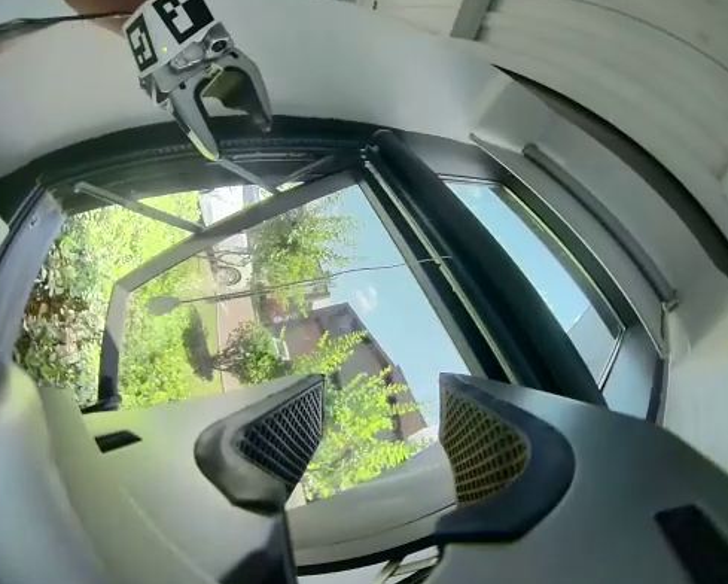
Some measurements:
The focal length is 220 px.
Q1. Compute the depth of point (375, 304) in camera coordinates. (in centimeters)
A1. 39.2 cm

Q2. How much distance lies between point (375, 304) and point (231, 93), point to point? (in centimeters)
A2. 38.0 cm

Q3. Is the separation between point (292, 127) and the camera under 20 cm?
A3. Nope

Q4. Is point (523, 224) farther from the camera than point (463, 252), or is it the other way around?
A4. Point (523, 224)

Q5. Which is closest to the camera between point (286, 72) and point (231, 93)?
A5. Point (231, 93)

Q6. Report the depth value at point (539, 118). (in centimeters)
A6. 53.2 cm

